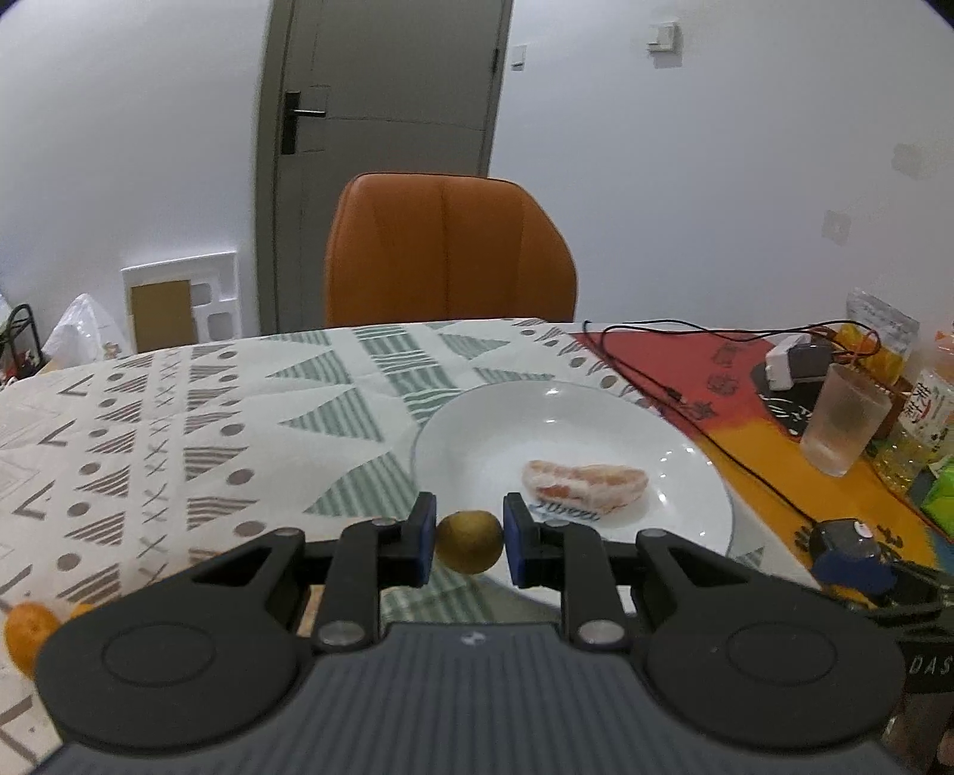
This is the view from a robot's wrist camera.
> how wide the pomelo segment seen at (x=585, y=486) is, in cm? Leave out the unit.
3.0
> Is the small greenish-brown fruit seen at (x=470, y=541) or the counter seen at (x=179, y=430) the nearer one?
small greenish-brown fruit
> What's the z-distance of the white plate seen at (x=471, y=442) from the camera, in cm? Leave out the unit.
29.8
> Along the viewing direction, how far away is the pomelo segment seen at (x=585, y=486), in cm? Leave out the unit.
26.9
